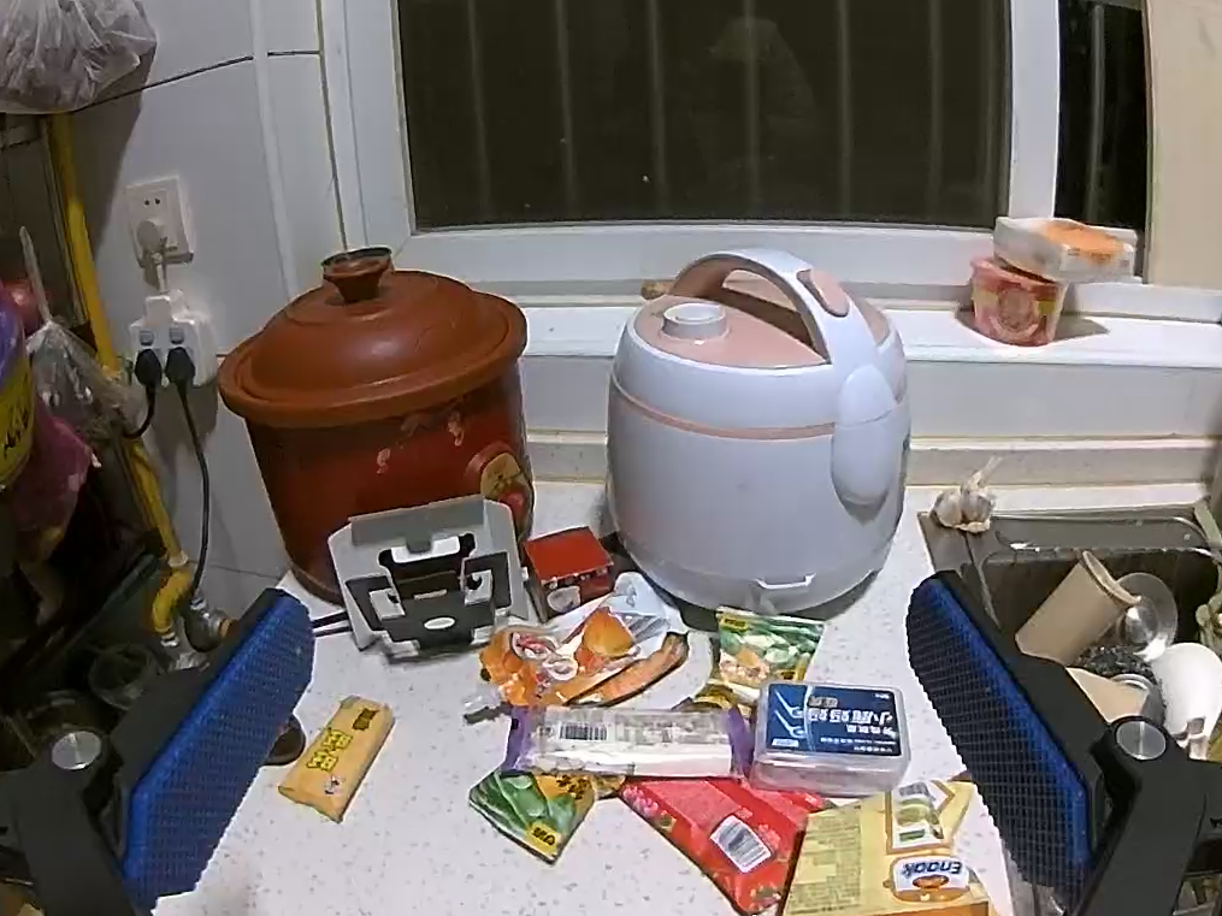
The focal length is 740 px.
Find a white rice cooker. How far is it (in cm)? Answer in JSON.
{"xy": [755, 429], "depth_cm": 40.8}
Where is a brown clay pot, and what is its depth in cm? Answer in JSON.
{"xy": [382, 417], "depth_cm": 43.7}
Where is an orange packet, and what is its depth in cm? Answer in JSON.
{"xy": [887, 868], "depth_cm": 26.2}
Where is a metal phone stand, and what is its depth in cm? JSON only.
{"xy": [430, 585], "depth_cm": 43.1}
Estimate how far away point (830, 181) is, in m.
0.81
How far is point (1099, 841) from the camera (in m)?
0.06
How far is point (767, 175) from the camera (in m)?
0.82
